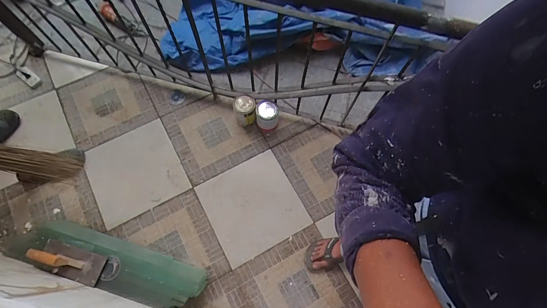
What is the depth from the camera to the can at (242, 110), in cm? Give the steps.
Edges: (244, 95), (244, 127)
True size across the view ≈ 14.9 cm
Size in the image = 127 - 95 = 32 px
Focal length ≈ 290 px
Depth = focal length · true size / size in the image = 290 · 14.9 / 32 = 135.0 cm
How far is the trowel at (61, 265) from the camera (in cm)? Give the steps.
Edges: (27, 249), (100, 276)
True size across the view ≈ 27.9 cm
Size in the image = √((100 - 27)² + (276 - 249)²) = 78 px
Depth = focal length · true size / size in the image = 290 · 27.9 / 78 = 103.7 cm
